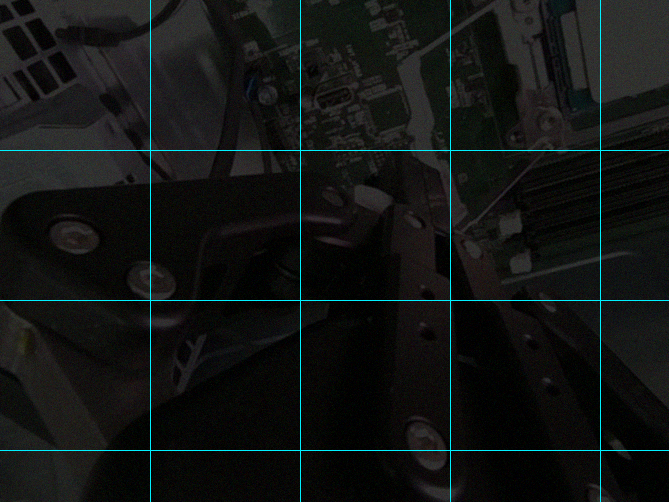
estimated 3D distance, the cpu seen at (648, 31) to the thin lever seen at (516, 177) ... 0.069 meters
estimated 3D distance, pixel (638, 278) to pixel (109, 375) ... 0.208 meters
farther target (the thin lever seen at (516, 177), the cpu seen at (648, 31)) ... The thin lever
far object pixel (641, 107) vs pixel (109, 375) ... Pixel (641, 107)
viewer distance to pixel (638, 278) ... 0.213 meters
